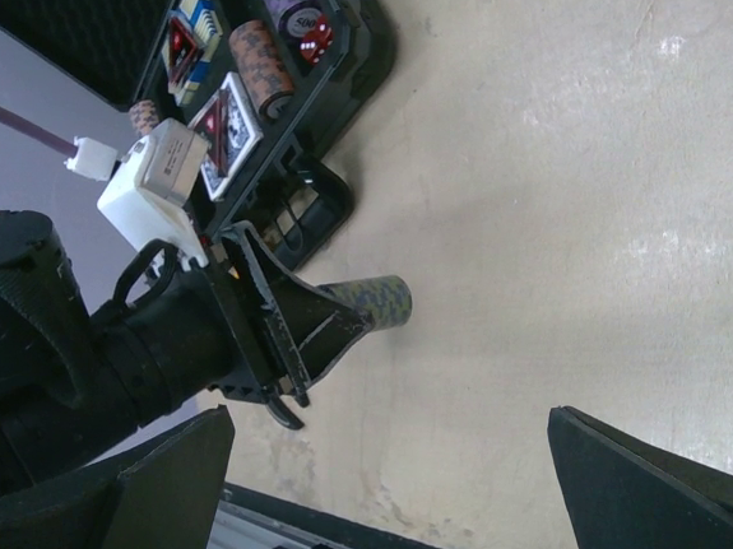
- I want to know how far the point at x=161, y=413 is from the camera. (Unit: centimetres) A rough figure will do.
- Depth: 28 cm.
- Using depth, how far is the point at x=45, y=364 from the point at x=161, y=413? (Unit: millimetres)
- Just about 67 mm.
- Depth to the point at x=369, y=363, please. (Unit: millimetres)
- Depth: 452 mm.
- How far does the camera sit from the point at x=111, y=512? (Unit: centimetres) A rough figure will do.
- Around 8 cm.
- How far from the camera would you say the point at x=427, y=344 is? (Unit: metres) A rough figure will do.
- 0.40 m, roughly.
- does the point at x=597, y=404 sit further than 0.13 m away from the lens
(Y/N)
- Y.
